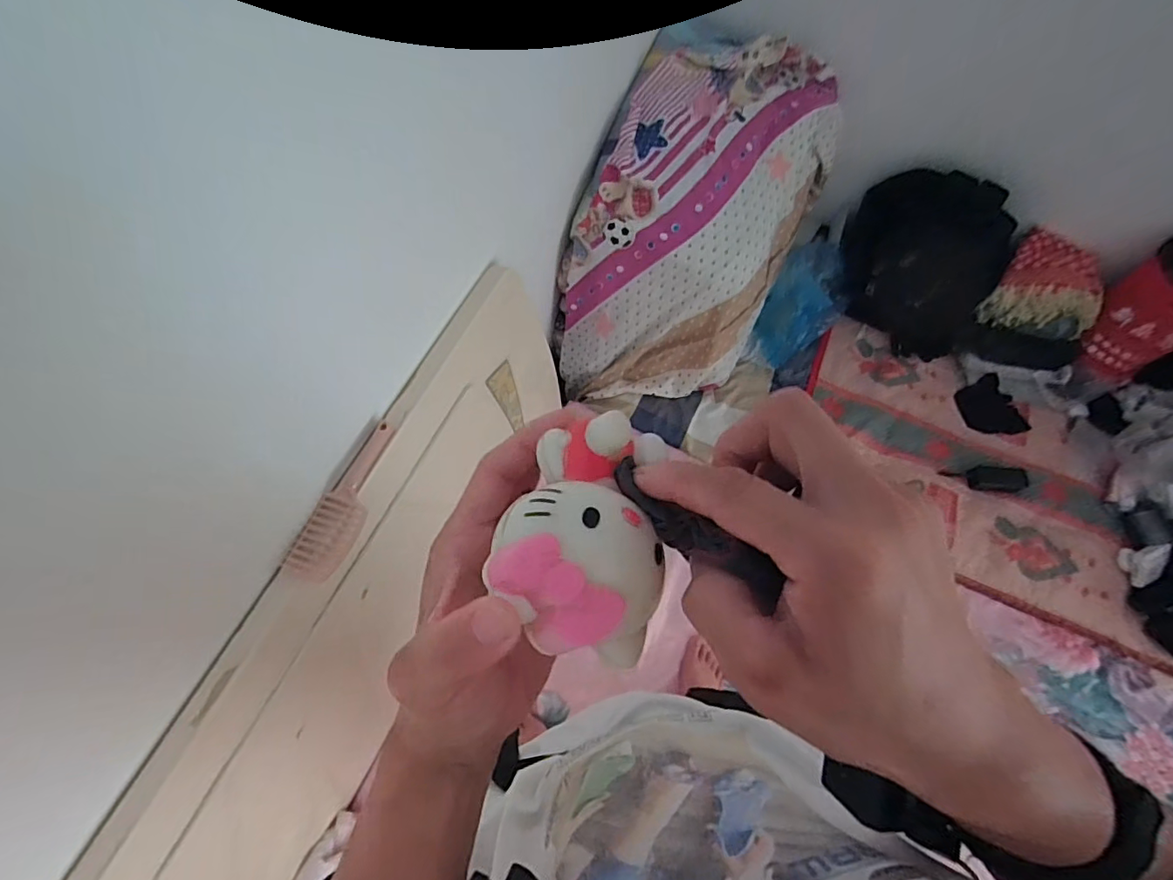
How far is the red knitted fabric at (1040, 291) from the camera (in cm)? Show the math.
Edge pixels: (1070, 240), (1020, 332)
Physical size ≈ 28.4 cm
Size in the image = √((1070 - 1020)² + (332 - 240)²) = 105 px
Focal length ≈ 540 px
Depth = focal length × physical size / size in the image = 540 × 28.4 / 105 = 146.1 cm
